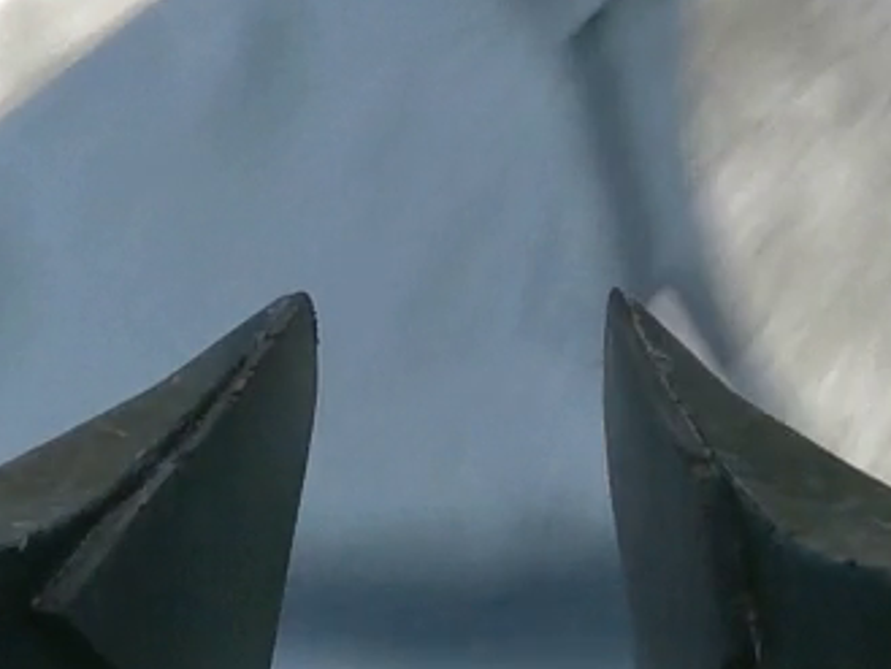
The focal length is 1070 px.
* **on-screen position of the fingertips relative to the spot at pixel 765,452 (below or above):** above
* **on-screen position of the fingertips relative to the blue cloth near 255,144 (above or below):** below
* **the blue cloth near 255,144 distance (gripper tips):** 10.1 centimetres
